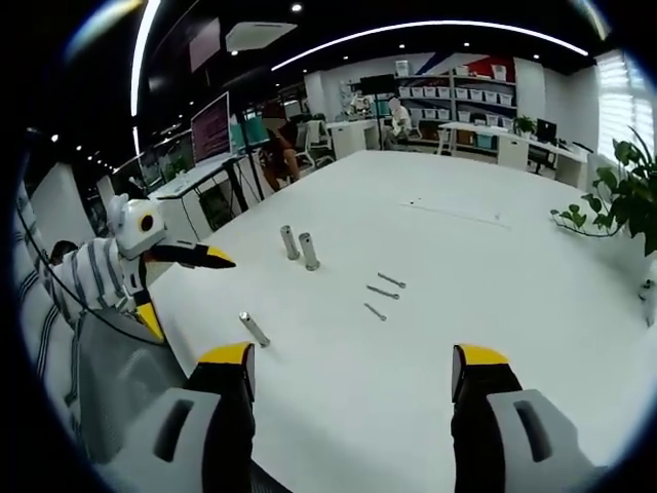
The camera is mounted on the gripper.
I want to know how far the surface at column 366, row 92 is from the surface at column 270, row 205. (in cm)
356
I want to know how far the surface at column 425, row 283 is from the surface at column 493, row 105. (in cm)
520
I want to know how far the surface at column 279, row 178 is from the surface at column 418, row 97. (in cm)
407
Depth comparison between the surface at column 493, row 105 and the surface at column 418, row 97: which is farther?
surface at column 418, row 97
How much distance separates the camera from the surface at column 366, row 92 (cm)?
301
